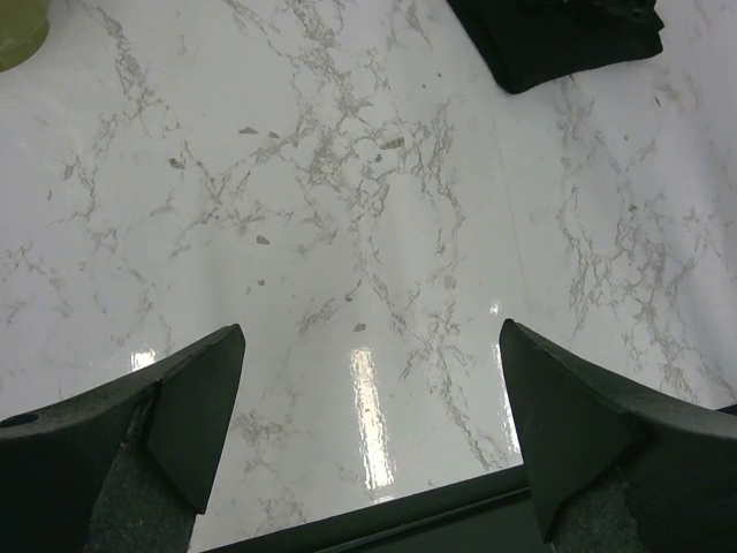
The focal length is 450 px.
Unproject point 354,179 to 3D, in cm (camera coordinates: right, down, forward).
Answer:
(-1.8, -8.5, 38.9)

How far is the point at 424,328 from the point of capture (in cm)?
38.8

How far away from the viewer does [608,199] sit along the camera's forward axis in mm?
481

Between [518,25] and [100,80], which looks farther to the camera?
[518,25]

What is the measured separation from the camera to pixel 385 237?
390 mm

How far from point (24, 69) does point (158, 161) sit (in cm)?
10.8

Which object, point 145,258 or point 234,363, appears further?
point 145,258

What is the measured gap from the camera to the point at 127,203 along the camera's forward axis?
1.076 feet

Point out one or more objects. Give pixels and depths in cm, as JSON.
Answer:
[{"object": "black shirt", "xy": [553, 40], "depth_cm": 45.9}]

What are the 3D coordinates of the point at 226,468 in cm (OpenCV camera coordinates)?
(-10.7, 13.6, 32.2)

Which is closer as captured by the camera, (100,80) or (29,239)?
(29,239)

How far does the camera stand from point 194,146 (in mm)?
350

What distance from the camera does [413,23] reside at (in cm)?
43.6

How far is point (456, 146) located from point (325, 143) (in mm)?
128

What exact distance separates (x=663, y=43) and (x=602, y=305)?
35.7 centimetres

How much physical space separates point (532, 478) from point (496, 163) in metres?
0.369

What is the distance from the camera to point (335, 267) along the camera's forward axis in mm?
372

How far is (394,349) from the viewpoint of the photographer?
37.7cm
